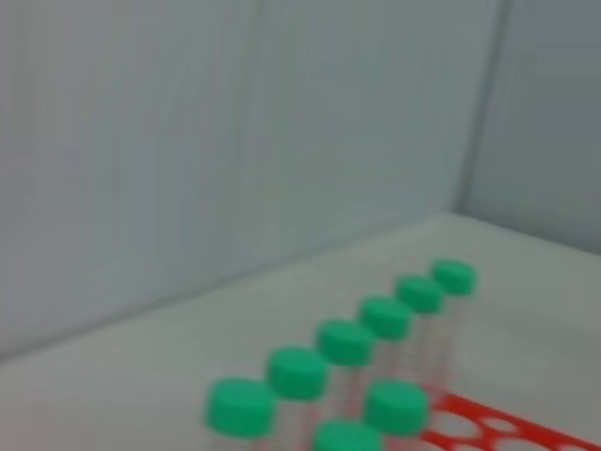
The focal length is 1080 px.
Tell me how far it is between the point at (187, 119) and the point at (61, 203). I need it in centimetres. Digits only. 10.3
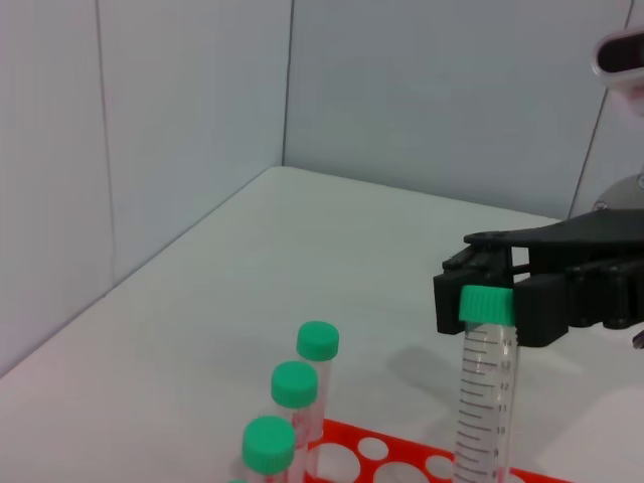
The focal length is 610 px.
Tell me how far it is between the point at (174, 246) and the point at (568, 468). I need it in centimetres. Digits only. 38.2
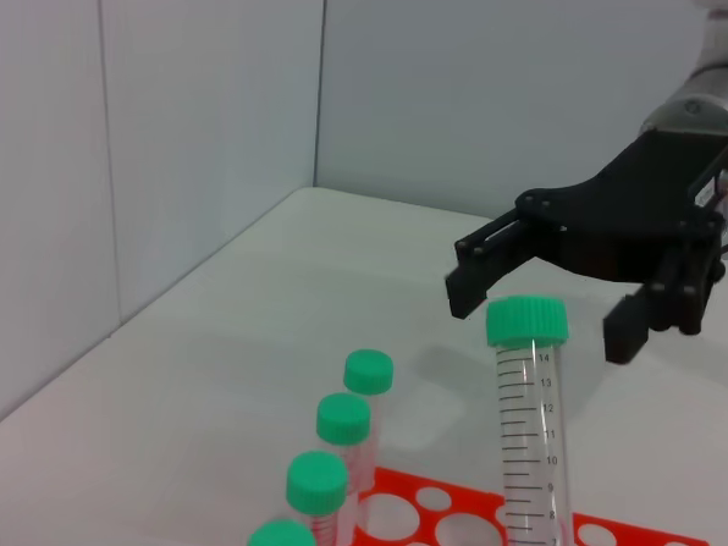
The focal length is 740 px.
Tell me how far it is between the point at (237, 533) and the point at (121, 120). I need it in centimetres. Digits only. 26.8
